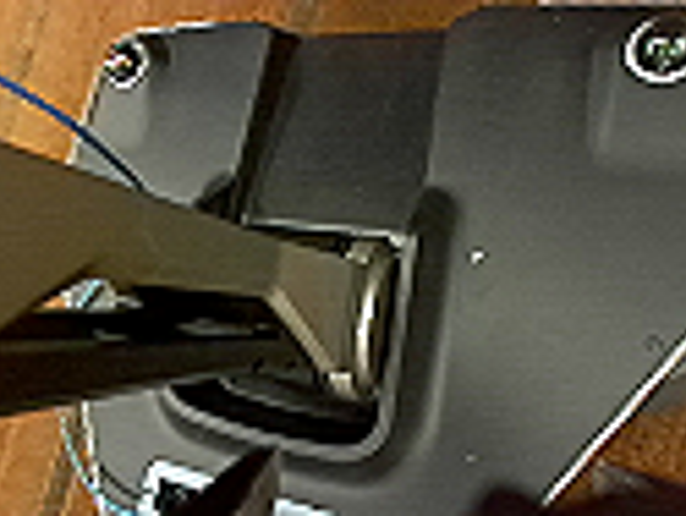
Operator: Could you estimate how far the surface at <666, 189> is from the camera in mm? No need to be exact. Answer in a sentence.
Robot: The scene depth at the surface at <666, 189> is 364 millimetres.
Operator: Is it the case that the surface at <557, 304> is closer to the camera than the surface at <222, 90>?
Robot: Yep
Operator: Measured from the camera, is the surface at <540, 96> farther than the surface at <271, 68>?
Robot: Nope
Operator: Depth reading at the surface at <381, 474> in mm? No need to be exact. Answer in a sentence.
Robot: The range from the camera to the surface at <381, 474> is 373 millimetres.
